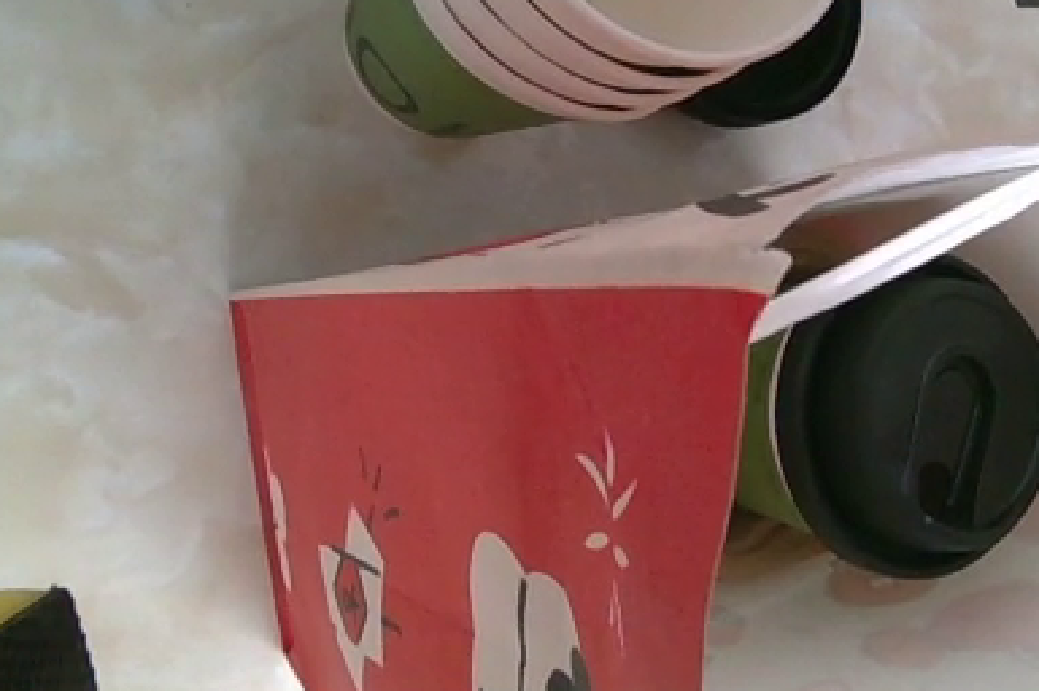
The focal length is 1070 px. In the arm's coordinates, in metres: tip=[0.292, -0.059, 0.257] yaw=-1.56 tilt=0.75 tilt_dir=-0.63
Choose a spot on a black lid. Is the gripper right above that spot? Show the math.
Black lid: at (916, 403)
Going straight down, the gripper lands at: (194, 475)
Gap right in the image ≈ 0.155 m
Gap up in the image ≈ 0.022 m
Image right, in the arm's axes = (cos(yaw), sin(yaw)) = (cos(-1.56), sin(-1.56)) = (0.011, -1.000)
Image up, in the arm's axes = (-sin(yaw), cos(yaw)) = (1.000, 0.011)
Move = gap right × image right + gap up × image up = 0.155 × (0.011, -1.000) + 0.022 × (1.000, 0.011) = (0.024, -0.155) m
Goal = tip + move = (0.292, -0.059) + (0.024, -0.155) = (0.316, -0.214) m
Distance to move = √(0.024² + (-0.155)²) = 0.157 m
Lined up (within 0.02 m)? 0.157 ≥ 0.02, so no
